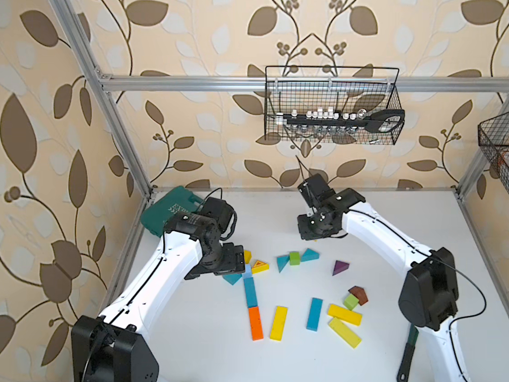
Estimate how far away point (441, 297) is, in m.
0.591
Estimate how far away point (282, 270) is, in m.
1.022
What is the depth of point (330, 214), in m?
0.690
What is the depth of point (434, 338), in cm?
59.3
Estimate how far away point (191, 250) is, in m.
0.539
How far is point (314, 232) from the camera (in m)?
0.846
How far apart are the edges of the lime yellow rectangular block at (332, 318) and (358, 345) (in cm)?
9.5
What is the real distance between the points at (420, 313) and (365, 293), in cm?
38.7
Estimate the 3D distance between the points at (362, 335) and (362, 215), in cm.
40.2
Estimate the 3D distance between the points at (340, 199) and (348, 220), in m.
0.057
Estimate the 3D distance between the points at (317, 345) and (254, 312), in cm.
19.2
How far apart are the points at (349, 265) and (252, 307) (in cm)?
31.9
